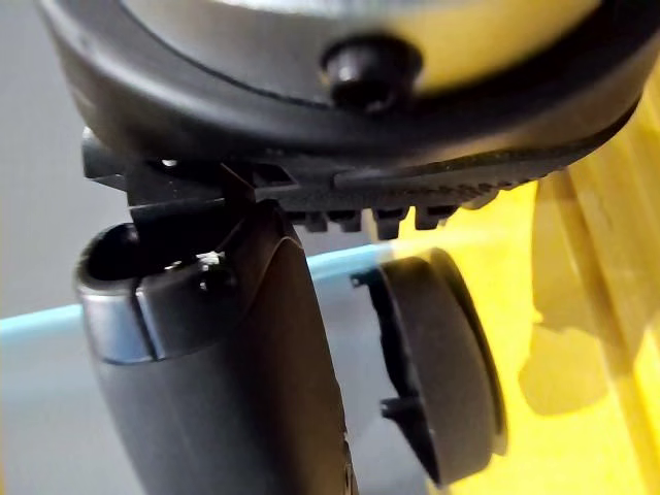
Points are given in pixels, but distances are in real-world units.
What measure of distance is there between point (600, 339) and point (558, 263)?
0.153ft

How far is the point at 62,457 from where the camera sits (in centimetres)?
67.4

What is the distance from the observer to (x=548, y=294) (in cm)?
12.9

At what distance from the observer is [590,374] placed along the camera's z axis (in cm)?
10.0

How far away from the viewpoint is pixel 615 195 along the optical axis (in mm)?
114

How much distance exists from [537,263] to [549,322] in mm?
23

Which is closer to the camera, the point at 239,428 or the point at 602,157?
the point at 239,428

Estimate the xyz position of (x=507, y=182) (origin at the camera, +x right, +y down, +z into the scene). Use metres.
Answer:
(0.041, -0.017, 0.075)

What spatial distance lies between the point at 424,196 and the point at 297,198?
1.41 inches

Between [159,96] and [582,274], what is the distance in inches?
6.01

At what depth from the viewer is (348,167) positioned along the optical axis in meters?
0.066

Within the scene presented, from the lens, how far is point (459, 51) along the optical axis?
1.88 inches

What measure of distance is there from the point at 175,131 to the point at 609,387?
134 millimetres

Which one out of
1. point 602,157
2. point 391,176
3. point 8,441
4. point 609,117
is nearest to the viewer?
point 609,117

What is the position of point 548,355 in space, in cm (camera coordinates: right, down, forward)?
(7.8, 3.8, 11.5)

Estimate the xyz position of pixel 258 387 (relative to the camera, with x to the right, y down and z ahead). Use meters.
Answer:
(-0.015, 0.027, 0.063)

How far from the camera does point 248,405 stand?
61 millimetres

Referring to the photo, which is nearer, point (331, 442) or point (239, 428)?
point (239, 428)

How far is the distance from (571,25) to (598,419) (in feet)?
0.370

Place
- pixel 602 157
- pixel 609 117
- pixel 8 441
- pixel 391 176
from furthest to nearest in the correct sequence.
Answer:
pixel 8 441 → pixel 602 157 → pixel 391 176 → pixel 609 117

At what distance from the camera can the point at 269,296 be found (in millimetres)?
65

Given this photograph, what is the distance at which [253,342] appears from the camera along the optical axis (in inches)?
2.39

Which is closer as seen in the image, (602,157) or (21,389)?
(602,157)
